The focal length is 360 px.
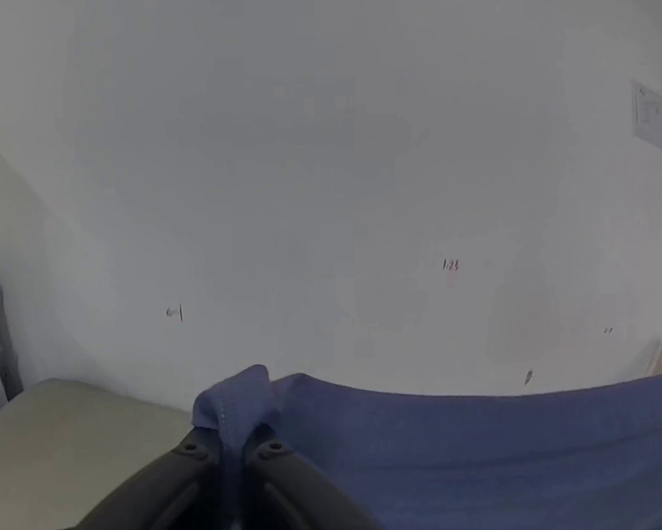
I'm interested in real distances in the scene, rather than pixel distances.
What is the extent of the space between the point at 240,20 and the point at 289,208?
0.432 meters

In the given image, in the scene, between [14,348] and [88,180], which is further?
[14,348]

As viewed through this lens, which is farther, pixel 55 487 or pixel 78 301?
pixel 78 301

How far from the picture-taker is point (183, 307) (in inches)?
31.32

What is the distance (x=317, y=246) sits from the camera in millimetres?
772

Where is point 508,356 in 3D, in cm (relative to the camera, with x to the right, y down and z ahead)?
(48.4, 23.0, 87.0)

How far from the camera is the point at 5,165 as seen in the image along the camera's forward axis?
663 millimetres

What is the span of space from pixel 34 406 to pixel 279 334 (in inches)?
26.63

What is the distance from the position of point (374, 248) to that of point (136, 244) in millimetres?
552

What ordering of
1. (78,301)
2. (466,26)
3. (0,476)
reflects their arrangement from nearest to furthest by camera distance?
1. (0,476)
2. (466,26)
3. (78,301)

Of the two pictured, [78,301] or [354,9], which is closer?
[354,9]

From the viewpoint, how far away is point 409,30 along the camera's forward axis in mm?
662

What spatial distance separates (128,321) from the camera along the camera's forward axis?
0.799 metres

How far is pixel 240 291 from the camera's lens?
2.595ft

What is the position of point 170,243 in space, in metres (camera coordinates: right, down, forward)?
(-0.364, -0.053, 0.754)

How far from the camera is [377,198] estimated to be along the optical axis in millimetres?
752

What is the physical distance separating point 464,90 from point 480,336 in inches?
22.31

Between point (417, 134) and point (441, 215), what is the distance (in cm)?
18.0

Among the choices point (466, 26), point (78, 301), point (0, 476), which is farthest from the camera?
point (78, 301)

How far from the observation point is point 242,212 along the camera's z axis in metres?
0.746

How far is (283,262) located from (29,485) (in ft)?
2.418

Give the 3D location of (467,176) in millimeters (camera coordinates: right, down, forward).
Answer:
(307, -190, 748)

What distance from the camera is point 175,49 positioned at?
64.0 centimetres
